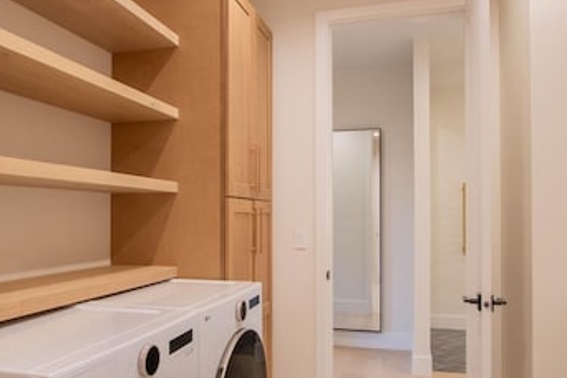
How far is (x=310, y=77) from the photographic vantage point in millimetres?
2864

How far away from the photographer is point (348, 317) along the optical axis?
4.67 meters

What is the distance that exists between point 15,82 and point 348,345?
384cm

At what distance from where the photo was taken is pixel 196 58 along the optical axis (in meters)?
2.22

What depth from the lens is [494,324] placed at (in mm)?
2564

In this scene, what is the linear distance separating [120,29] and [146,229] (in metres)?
0.88

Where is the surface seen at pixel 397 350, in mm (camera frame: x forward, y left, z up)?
(4424, -1045, -1505)

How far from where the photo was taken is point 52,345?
103 centimetres

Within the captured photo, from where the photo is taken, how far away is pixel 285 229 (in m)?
2.85

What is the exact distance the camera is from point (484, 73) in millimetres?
1945

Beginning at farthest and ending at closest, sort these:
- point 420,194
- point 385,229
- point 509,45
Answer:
point 385,229
point 420,194
point 509,45

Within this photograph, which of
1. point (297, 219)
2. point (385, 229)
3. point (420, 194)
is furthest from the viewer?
point (385, 229)

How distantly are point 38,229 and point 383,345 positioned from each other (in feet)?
11.8

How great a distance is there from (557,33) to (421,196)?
6.29 feet

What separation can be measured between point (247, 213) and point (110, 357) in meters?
1.45

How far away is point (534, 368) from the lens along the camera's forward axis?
1897 millimetres

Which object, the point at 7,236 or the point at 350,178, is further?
the point at 350,178

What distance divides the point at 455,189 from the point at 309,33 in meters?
2.95

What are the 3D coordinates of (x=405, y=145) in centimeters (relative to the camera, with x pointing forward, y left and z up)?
(467, -116, 41)

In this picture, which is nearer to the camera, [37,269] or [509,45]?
[37,269]

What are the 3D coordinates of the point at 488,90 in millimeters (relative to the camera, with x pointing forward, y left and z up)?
(1968, -811, 388)

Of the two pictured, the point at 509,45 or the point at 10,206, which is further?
the point at 509,45

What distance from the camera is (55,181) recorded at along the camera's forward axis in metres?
1.52
